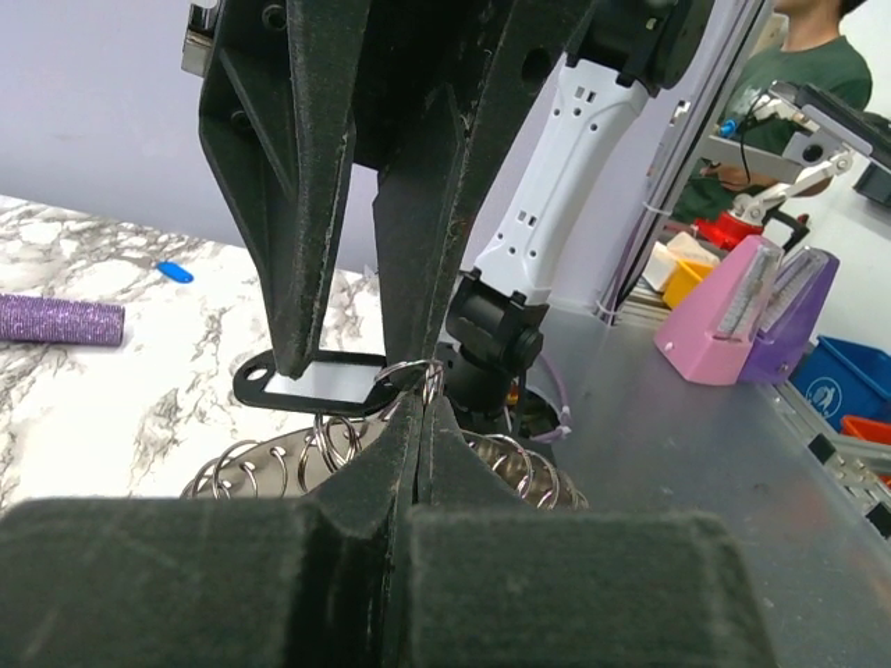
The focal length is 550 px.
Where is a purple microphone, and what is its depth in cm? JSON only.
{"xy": [29, 319], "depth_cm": 46.3}
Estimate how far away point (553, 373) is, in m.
0.671
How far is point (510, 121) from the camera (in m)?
0.128
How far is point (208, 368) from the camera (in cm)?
51.6
